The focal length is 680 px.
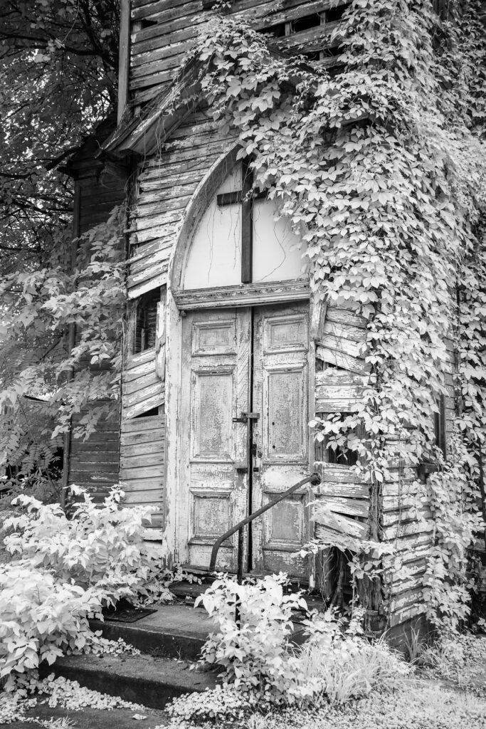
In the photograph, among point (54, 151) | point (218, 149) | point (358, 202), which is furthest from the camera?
point (54, 151)

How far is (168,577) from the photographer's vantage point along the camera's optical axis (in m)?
6.40

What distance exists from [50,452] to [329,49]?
628cm

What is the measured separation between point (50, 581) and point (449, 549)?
3.71m

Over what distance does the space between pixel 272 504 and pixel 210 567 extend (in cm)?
71

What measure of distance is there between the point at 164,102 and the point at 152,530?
4.16m

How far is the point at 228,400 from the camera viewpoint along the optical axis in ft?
21.7

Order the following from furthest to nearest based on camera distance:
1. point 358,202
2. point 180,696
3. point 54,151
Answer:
point 54,151
point 358,202
point 180,696

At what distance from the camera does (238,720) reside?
4.21 metres

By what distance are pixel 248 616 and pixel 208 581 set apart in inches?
72.4

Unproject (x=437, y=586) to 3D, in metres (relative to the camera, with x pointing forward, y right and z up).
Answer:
(5.95, 1.71, -1.96)

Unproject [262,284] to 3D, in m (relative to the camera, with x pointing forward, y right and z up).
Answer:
(6.34, 0.19, 0.75)

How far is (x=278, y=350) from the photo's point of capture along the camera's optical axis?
6.39 metres

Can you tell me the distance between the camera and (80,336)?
991 centimetres

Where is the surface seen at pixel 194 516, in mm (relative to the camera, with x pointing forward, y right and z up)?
(6652, -476, -1494)

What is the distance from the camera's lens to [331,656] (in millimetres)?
4734

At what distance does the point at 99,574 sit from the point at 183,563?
1.08 meters

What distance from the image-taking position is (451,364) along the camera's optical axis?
22.8 ft

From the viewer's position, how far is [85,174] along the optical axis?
33.5 ft

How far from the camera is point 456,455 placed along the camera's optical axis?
21.9ft

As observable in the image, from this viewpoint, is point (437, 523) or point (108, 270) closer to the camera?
point (437, 523)

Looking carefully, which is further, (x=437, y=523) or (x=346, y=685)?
(x=437, y=523)

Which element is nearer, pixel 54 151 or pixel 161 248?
pixel 161 248
